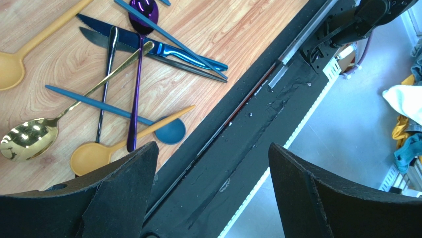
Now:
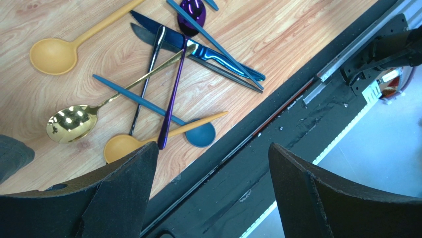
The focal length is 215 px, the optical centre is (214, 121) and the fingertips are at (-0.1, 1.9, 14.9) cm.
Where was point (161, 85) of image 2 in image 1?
[122, 87]
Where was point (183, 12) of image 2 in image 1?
[134, 10]
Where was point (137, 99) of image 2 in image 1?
[99, 105]
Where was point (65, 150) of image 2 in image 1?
[27, 168]
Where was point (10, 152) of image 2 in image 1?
out of view
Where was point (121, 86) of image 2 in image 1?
[80, 94]
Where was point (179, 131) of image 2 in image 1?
[148, 131]
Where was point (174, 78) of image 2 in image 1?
[135, 79]
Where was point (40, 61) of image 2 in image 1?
out of view
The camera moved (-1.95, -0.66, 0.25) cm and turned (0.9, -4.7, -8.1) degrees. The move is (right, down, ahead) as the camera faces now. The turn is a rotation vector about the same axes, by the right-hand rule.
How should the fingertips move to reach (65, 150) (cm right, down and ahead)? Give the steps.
Match in image 1: (27, 168)
Lens distortion: small
Corrected for the turn = (27, 168) rotated by (-0.9, 4.7, 8.1) degrees = (51, 144)
Disparity in x = 51 - 65 = -14 px
Pixels from centre = 51 - 214 = -163 px
Depth = (focal length * move right - pixels from centre * move ahead) / disparity = (215 * (-1.95) - (-163) * 0.25) / (-14) = (-419.25 - (-40.75)) / (-14) = -378.5 / (-14) = 27.0 cm
Right of the camera ~ -18.9 cm
Down from the camera ~ 3.7 cm
Offset = (right, down, depth) - fingertips = (-18.9, 3.7, 27.0) - (-0.1, 1.9, 14.9) = (-18.8, 1.8, 12.1) cm
Between the fingers? no
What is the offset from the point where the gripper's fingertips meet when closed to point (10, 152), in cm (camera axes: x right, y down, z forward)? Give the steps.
Match in image 1: out of view, so can't triangulate
Depth ~ 19.3 cm
Right of the camera ~ -18.6 cm
Down from the camera ~ 2.9 cm
Offset = (right, down, depth) - fingertips = (-18.6, 2.9, 19.3) - (-0.1, 1.9, 14.9) = (-18.5, 1.0, 4.4) cm
Between the fingers? no
